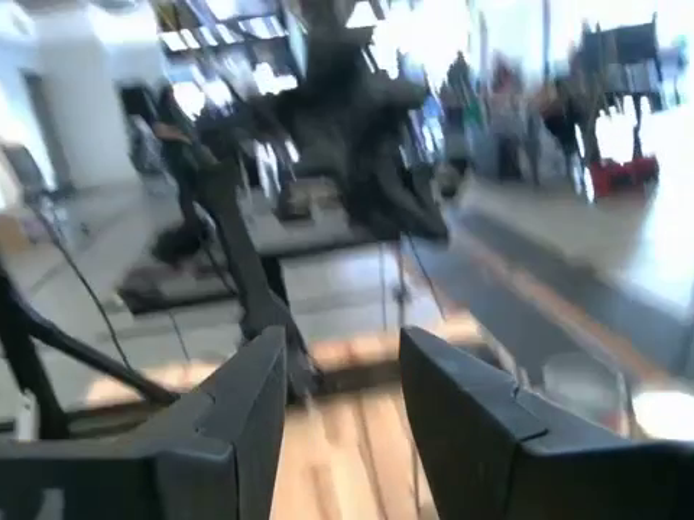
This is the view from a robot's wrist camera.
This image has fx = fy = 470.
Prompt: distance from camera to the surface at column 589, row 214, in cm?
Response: 377.5

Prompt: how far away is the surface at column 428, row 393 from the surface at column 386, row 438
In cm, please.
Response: 62.5

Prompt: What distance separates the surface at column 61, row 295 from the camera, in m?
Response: 3.080

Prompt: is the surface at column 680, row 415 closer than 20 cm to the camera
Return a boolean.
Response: false

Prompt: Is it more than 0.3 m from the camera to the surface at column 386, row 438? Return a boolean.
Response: true

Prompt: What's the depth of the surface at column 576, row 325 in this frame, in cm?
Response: 235.6

